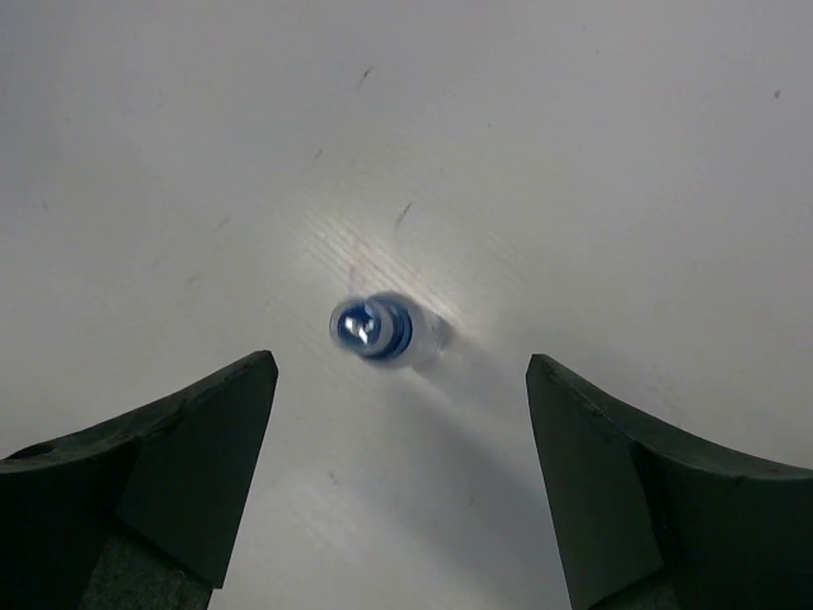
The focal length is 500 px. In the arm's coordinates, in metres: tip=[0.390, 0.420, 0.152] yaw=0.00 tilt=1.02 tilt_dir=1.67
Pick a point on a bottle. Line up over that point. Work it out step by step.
Bottle: pixel (394, 333)
Spot straight below the gripper: (443, 369)
Error right in the picture ≈ -0.004 m
Error up in the picture ≈ 0.011 m
Picture right, in the arm's axes = (cos(yaw), sin(yaw)) = (cos(0.00), sin(0.00)) = (1.000, 0.000)
Picture up, in the arm's axes = (-sin(yaw), cos(yaw)) = (0.000, 1.000)
Move = error right × picture right + error up × picture up = -0.004 × (1.000, 0.000) + 0.011 × (0.000, 1.000) = (-0.004, 0.011) m
Target = tip + move = (0.390, 0.420) + (-0.004, 0.011) = (0.386, 0.431) m
Distance to move = √((-0.004)² + 0.011²) = 0.012 m
Already lined up (within 0.02 m)? 0.012 < 0.02, so yes
